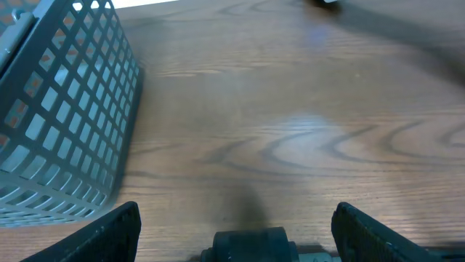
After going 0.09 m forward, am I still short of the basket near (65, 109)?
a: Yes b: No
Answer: a
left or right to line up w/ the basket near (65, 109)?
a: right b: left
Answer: b
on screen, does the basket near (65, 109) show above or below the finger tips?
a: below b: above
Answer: b
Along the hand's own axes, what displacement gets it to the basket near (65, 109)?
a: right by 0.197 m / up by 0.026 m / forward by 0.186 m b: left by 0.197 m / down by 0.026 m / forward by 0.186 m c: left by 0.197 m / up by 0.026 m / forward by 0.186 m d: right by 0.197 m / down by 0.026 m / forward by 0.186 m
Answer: b
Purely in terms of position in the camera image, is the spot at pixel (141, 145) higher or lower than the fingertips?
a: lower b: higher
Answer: b
